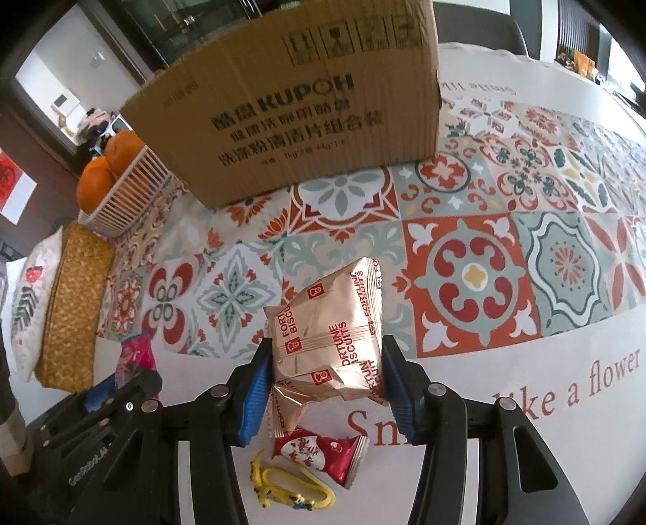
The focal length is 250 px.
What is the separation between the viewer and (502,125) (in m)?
0.19

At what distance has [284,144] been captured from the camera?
0.563 feet

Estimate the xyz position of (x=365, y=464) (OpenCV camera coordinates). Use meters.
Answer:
(0.024, 0.116, 0.123)

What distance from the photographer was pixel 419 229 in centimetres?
17.2

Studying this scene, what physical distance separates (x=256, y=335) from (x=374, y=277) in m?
0.11

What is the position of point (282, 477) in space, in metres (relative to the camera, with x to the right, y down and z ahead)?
(-0.030, 0.135, 0.126)

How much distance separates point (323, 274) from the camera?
179 millimetres

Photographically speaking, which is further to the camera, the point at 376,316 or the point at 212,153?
the point at 212,153

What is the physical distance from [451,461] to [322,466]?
97 millimetres

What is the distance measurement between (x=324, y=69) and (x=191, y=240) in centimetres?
20.9

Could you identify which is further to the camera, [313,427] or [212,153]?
[212,153]

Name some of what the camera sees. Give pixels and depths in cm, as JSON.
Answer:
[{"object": "cardboard box", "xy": [299, 101], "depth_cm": 13.6}, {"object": "patterned cloth", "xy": [472, 279], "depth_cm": 14.8}, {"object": "small red candy wrapper", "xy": [323, 454], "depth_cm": 11.6}, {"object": "gold biscuit packet", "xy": [327, 335], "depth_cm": 9.6}, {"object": "yellow clip", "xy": [289, 487], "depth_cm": 12.3}]

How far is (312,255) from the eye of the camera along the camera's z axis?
0.616ft

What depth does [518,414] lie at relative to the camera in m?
0.05

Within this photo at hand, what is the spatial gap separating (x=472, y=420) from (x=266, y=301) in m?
0.16

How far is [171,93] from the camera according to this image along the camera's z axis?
0.357 feet

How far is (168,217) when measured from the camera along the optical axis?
0.894 feet
